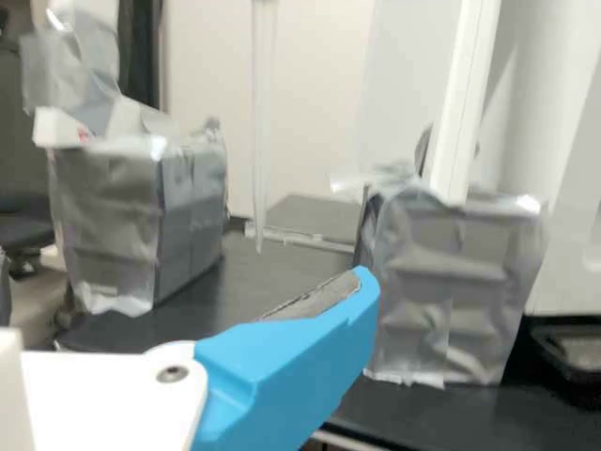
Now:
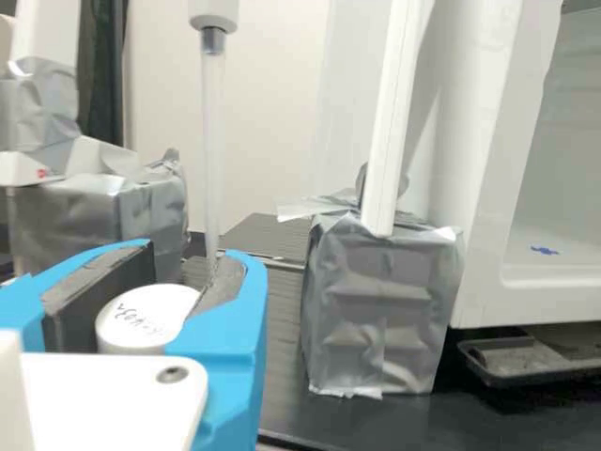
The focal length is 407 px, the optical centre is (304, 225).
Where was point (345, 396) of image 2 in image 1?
[403, 383]
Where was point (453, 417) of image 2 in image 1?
[527, 412]
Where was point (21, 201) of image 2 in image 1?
[61, 164]
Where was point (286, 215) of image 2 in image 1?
[342, 183]
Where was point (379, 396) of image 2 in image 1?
[441, 386]
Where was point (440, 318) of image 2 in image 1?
[517, 301]
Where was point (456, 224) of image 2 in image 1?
[540, 195]
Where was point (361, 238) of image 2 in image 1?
[428, 207]
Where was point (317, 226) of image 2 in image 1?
[376, 196]
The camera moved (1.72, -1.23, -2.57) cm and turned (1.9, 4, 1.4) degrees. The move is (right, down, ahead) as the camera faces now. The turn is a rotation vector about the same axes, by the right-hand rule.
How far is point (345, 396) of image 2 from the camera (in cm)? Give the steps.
In image 1: (403, 383)
Lens distortion: small
Without the rotation = (403, 383) rotated by (-1.9, -4, -1.4) degrees = (378, 394)
Disparity in x = 378 - 345 = 33 px
Pixels from centre = 378 - 304 = 74 px
Depth = (focal length * move right - pixels from centre * move ahead) / disparity = (407 * 1.72 - 74 * (-2.57)) / 33 = (700.04 - (-190.18)) / 33 = 890.22 / 33 = 27.0 cm
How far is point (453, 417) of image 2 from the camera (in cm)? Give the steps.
In image 1: (527, 412)
Lens distortion: small
Without the rotation = (527, 412) rotated by (-1.9, -4, -1.4) degrees = (499, 417)
Disparity in x = 499 - 453 = 46 px
Pixels from centre = 499 - 304 = 195 px
Depth = (focal length * move right - pixels from centre * move ahead) / disparity = (407 * 1.72 - 195 * (-2.57)) / 46 = (700.04 - (-501.15)) / 46 = 1201.19 / 46 = 26.1 cm
